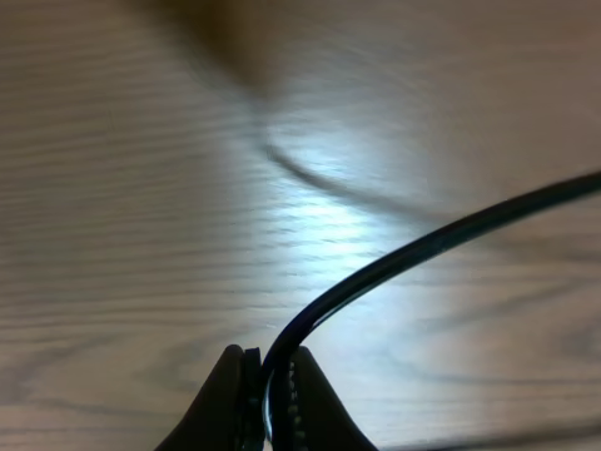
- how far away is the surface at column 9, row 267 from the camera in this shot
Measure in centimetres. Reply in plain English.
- It's 16.5 centimetres away.
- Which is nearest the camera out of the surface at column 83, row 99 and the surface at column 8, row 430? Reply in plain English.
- Pretty sure it's the surface at column 83, row 99.
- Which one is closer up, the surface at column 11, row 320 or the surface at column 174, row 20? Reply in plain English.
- The surface at column 174, row 20 is nearer the lens.
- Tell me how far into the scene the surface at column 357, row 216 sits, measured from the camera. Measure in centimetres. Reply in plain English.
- I'd say 16.0 centimetres.
